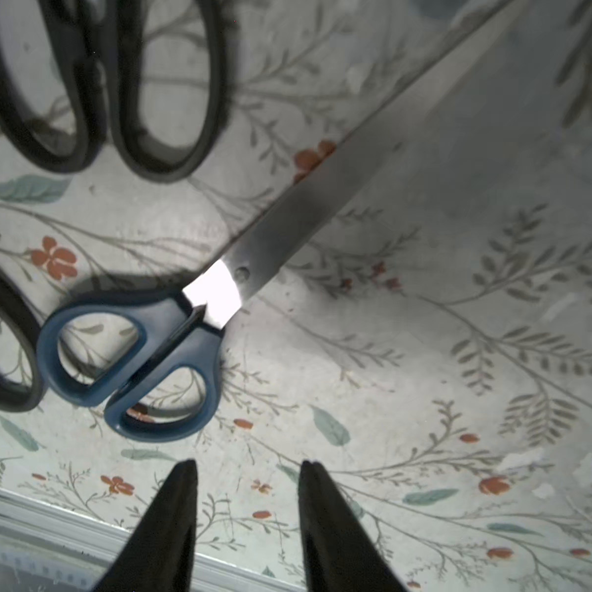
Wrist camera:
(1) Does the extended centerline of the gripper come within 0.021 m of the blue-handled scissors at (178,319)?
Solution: No.
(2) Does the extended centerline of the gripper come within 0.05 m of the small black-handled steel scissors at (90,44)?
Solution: No.
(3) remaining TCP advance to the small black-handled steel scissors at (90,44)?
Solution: 1.2 in.
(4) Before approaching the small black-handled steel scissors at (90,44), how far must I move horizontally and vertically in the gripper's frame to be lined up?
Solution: Left: 1.5 in / up: 4.0 in.
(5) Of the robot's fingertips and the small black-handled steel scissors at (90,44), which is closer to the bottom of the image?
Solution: The robot's fingertips.
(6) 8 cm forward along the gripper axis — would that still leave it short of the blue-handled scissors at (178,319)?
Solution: No.
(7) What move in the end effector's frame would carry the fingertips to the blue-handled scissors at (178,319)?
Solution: Left: 1.0 in / up: 1.2 in / forward: 1.3 in.
